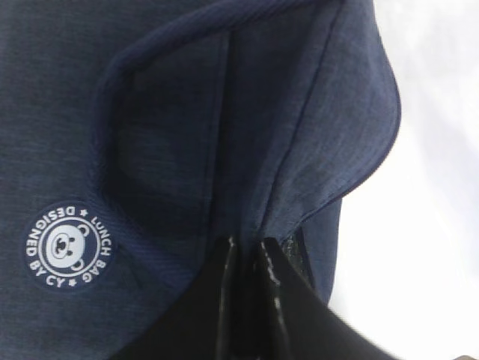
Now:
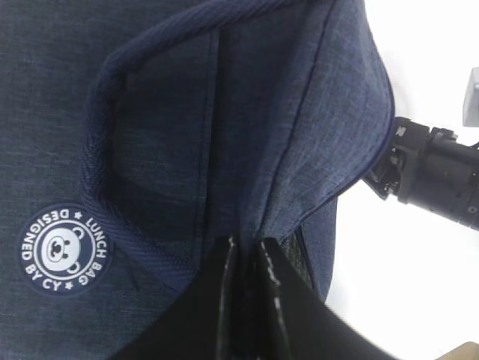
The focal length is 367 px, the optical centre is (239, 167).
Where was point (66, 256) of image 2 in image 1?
[71, 253]
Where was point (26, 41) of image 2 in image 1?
[36, 38]
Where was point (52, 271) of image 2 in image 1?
[55, 268]
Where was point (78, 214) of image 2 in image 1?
[84, 212]
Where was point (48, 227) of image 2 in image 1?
[53, 224]
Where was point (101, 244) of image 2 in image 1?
[106, 242]
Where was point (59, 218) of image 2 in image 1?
[65, 215]
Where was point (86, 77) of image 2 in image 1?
[95, 75]
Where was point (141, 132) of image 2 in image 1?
[148, 131]
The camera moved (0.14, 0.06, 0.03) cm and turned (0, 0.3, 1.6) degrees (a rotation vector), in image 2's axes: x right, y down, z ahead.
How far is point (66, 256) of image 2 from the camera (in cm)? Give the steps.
Match in image 1: (71, 253)
Lens distortion: small
With the camera's turn undone = (71, 253) rotated by (0, -0.3, -1.6) degrees = (71, 258)
Parallax in x = 71 - 66 = 5 px, too small to triangulate
Depth ≈ 13.6 cm
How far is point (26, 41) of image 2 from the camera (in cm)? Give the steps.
Match in image 1: (36, 38)
Lens distortion: small
With the camera's turn undone = (36, 38) rotated by (0, -0.3, -1.6) degrees = (30, 43)
Parallax in x = 30 - 26 = 4 px, too small to triangulate
Depth ≈ 13.9 cm
